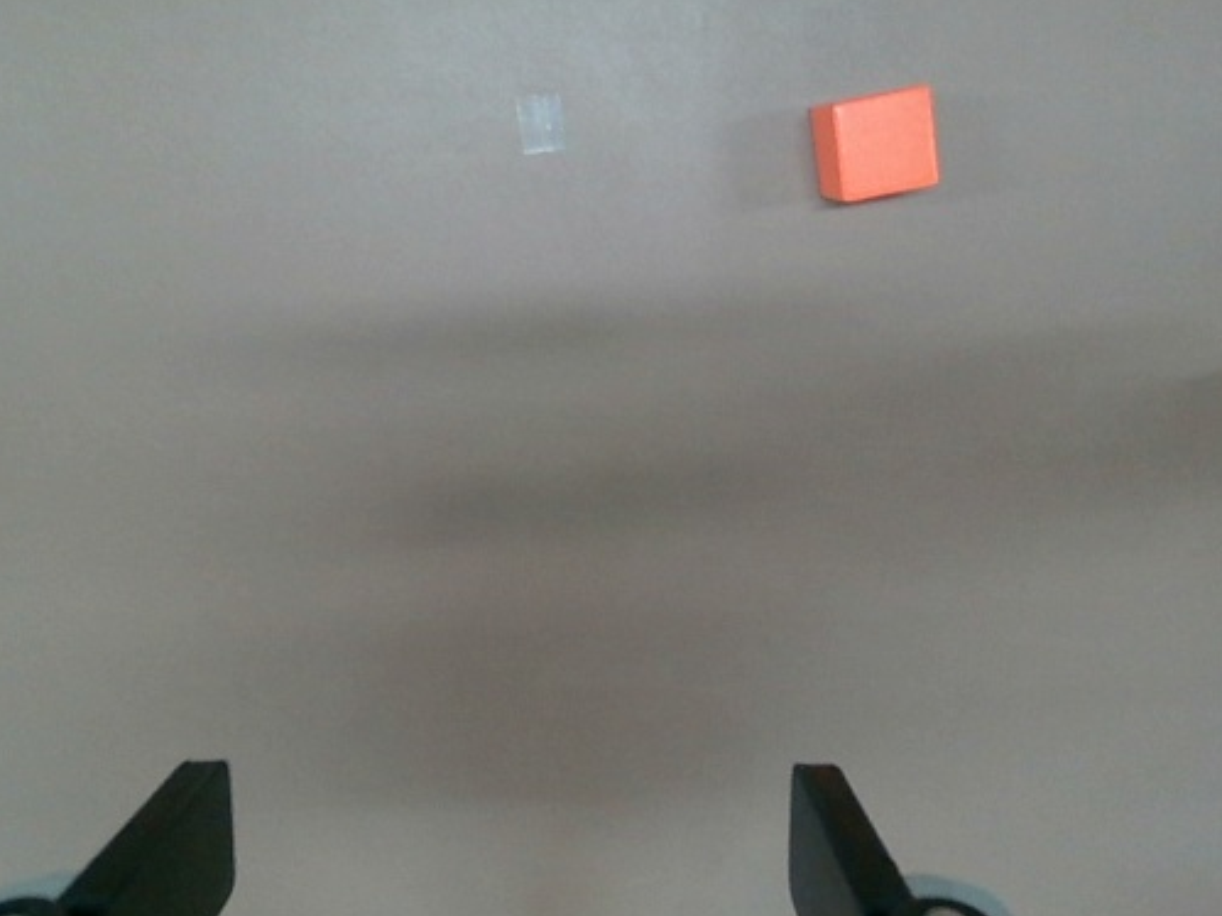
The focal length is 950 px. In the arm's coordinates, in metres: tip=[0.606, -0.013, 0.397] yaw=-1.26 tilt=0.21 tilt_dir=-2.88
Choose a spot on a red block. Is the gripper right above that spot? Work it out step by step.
Red block: pixel (877, 135)
Where the gripper would land: (560, 327)
Gap right in the picture: about 0.165 m
Gap up in the picture: about 0.105 m
Picture right, in the arm's axes = (cos(yaw), sin(yaw)) = (cos(-1.26), sin(-1.26)) = (0.306, -0.952)
Picture up, in the arm's axes = (-sin(yaw), cos(yaw)) = (0.952, 0.306)
Move = gap right * picture right + gap up * picture up = 0.165 * (0.306, -0.952) + 0.105 * (0.952, 0.306) = (0.150, -0.125) m
Target = tip + move = (0.606, -0.013) + (0.150, -0.125) = (0.756, -0.138) m
Length of the move = sqrt(0.150^2 + (-0.125)^2) = 0.195 m
Lined up (within 0.02 m)? 0.195 >= 0.02, so no
